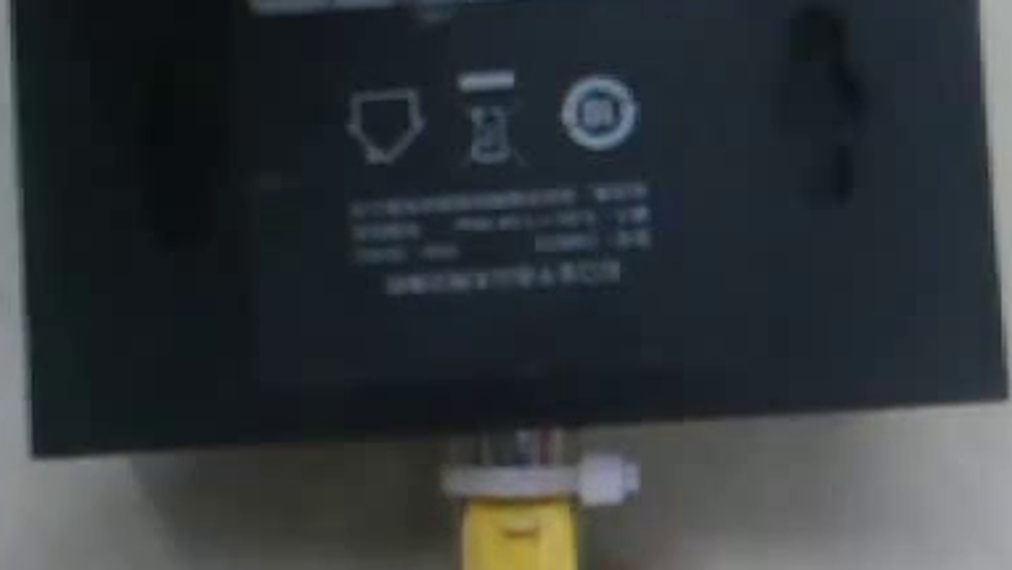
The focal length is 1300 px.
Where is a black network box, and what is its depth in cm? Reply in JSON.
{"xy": [562, 120], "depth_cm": 11.3}
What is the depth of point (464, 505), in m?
0.120
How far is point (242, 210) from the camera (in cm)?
11.2
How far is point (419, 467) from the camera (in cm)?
13.3
